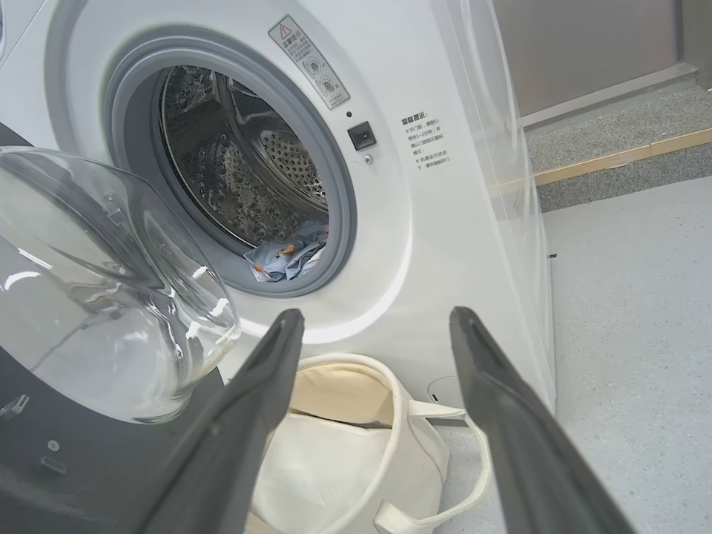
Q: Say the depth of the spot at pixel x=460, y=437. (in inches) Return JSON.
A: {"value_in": 22}
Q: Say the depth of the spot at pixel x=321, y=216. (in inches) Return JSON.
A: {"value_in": 30}
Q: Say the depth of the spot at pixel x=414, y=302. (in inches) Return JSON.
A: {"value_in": 17}
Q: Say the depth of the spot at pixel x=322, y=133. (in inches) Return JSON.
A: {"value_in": 14}
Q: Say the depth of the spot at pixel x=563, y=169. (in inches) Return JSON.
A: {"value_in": 34}
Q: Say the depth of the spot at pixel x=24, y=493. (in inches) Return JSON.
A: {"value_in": 9}
